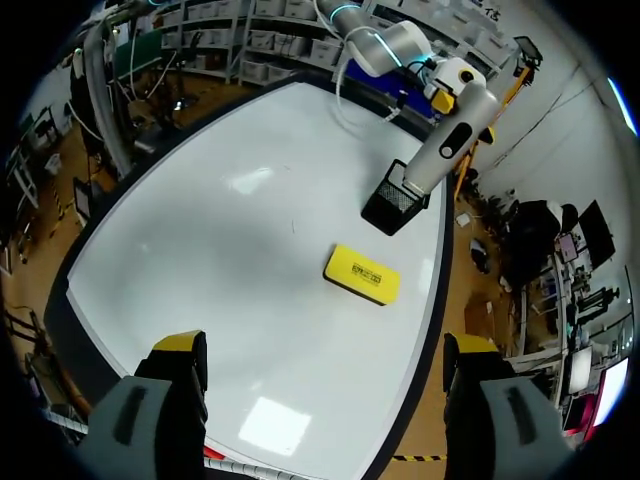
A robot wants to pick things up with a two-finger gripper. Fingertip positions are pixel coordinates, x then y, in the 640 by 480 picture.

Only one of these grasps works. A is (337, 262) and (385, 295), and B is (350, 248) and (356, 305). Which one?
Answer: B

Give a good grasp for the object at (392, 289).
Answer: [[353, 307], [369, 255]]

